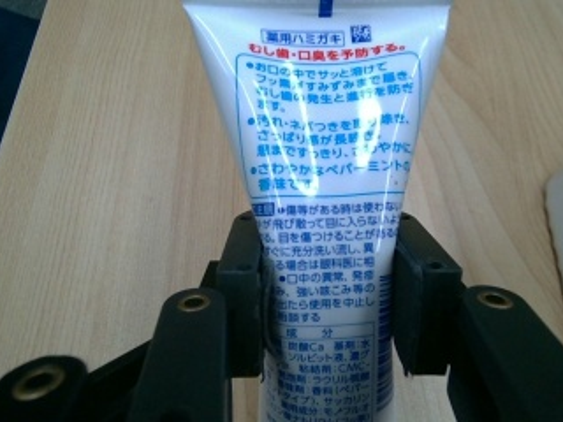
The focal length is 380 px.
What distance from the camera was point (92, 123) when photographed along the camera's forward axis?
0.632ft

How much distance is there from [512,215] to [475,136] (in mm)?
49

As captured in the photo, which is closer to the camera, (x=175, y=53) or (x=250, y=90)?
(x=250, y=90)

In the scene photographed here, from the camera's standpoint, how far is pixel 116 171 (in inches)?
7.21

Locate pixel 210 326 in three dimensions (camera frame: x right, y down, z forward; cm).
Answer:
(-1.1, 1.9, 6.2)

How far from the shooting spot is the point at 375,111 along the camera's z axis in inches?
2.92

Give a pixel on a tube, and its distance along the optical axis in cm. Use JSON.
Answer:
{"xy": [328, 159], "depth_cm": 7.5}

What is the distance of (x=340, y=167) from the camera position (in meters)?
0.07

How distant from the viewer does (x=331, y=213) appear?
76 millimetres

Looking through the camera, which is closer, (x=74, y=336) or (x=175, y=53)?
(x=74, y=336)

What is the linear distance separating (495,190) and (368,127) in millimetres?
155

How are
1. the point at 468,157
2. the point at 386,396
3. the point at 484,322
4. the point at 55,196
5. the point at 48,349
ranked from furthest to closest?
1. the point at 468,157
2. the point at 55,196
3. the point at 48,349
4. the point at 386,396
5. the point at 484,322

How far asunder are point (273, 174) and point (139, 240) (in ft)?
0.38

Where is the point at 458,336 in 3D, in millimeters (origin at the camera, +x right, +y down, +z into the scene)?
(33, 24, 70)

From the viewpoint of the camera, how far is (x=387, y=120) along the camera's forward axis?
0.245ft

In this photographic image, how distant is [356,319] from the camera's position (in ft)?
0.27

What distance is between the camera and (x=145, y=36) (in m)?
0.22

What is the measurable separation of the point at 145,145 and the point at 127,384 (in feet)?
0.48
